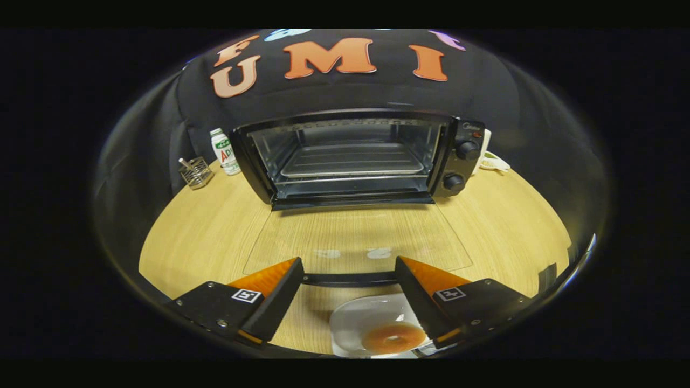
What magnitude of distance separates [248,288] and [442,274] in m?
0.133

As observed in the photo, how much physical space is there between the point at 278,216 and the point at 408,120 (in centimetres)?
27.1

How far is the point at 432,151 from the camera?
0.761ft

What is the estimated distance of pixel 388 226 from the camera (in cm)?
26.3

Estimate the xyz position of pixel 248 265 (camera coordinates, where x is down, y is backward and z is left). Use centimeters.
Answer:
(10.7, -21.0, 14.7)

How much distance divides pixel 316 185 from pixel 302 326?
233mm

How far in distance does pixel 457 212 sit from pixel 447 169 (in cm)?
10.1

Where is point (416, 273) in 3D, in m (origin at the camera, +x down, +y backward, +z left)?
(0.060, -0.112, -0.048)

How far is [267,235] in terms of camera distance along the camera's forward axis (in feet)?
0.849

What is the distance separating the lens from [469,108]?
0.584 metres

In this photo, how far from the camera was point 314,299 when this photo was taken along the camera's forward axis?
173mm

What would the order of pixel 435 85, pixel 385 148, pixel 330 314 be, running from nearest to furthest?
pixel 330 314 < pixel 385 148 < pixel 435 85

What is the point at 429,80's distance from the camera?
51.8 cm

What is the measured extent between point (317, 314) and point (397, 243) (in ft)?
0.496

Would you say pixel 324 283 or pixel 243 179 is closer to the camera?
pixel 324 283

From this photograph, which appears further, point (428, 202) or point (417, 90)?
point (417, 90)

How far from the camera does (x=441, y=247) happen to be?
220mm

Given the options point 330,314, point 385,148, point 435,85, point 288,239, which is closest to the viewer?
point 330,314

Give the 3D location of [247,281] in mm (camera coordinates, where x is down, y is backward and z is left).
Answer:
(64, -96, 71)

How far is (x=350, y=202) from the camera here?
28.3 centimetres

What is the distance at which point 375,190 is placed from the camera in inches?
11.24

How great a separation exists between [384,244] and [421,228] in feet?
0.226
